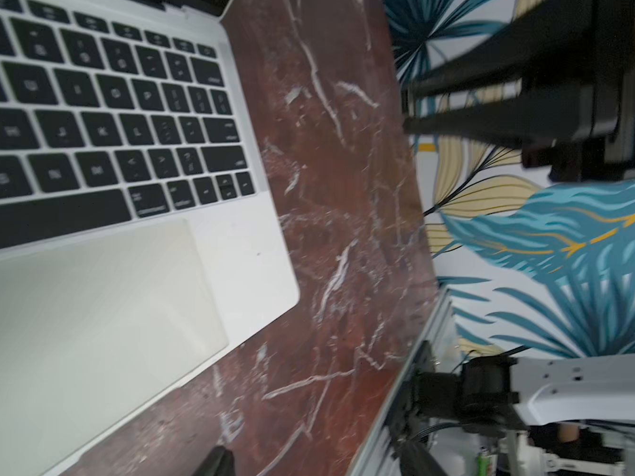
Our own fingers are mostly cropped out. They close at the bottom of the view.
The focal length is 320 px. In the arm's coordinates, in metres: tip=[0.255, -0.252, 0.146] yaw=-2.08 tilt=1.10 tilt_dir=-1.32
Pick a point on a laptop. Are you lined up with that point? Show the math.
Laptop: pixel (75, 256)
Going straight down, the gripper lands at: (122, 410)
Offset right in the picture ≈ -0.029 m
Offset up in the picture ≈ 0.071 m
Picture right, in the arm's axes = (cos(yaw), sin(yaw)) = (cos(-2.08), sin(-2.08)) = (-0.487, -0.873)
Picture up, in the arm's axes = (-sin(yaw), cos(yaw)) = (0.873, -0.487)
Move = offset right × picture right + offset up × picture up = -0.029 × (-0.487, -0.873) + 0.071 × (0.873, -0.487) = (0.076, -0.009) m
Goal = tip + move = (0.255, -0.252) + (0.076, -0.009) = (0.331, -0.261) m
Distance to move = √(0.076² + (-0.009)²) = 0.077 m
Lined up (within 0.02 m)? 0.077 ≥ 0.02, so no
